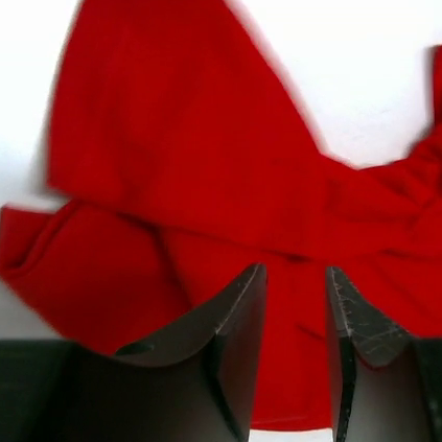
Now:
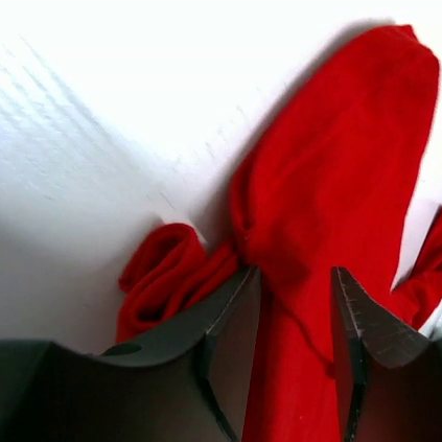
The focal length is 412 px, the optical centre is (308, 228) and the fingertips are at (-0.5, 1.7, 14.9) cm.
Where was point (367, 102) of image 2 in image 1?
[136, 25]
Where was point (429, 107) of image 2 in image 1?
out of view
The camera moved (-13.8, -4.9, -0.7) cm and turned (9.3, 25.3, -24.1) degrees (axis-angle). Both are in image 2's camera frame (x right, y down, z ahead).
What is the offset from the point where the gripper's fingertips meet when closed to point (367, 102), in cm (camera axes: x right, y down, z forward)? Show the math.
Same point in image 1: (136, 25)
Lens distortion: small
Corrected for the turn = (136, 25) rotated by (-9.3, -25.3, 24.1) degrees = (13, -43)
Shift in x = 13 - 367 = -354 px
Pixels from centre = 13 - 308 = -295 px
Depth = (focal length * move right - pixels from centre * move ahead) / shift = (412 * (-13.8) - (-295) * (-0.7)) / (-354) = (-5685.6 - 206.5) / (-354) = -5892.1 / (-354) = 16.6 cm
Right of the camera = (x - centre x) * depth / focal length = (367 - 308) * 16.6 / 412 = 2.4 cm
Down from the camera = (y - centre y) * depth / focal length = (102 - 228) * 16.6 / 412 = -5.1 cm
From the fingertips = (right, down, depth) - fingertips = (2.4, -5.1, 16.6) - (-0.5, 1.7, 14.9) = (2.9, -6.8, 1.7) cm
Between the fingers? no
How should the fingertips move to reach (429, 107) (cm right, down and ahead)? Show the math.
Same point in image 1: out of view, so can't triangulate
Depth by eye ≈ 19.2 cm
Right of the camera = (x - centre x) * depth / focal length = (429 - 308) * 19.2 / 412 = 5.6 cm
Down from the camera = (y - centre y) * depth / focal length = (107 - 228) * 19.2 / 412 = -5.6 cm
From the fingertips = (right, down, depth) - fingertips = (5.6, -5.6, 19.2) - (-0.5, 1.7, 14.9) = (6.1, -7.3, 4.3) cm
Between the fingers? no
